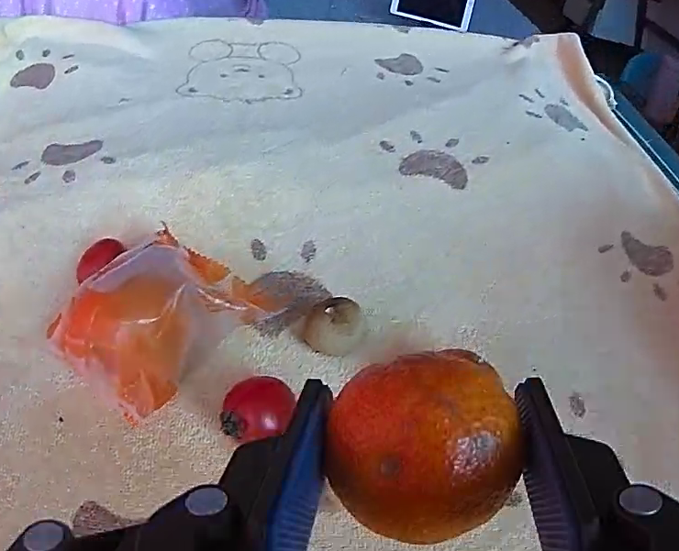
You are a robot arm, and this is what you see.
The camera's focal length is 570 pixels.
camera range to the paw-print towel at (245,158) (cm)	34.1
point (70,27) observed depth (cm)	44.7
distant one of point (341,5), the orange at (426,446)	point (341,5)
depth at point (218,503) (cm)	7.6
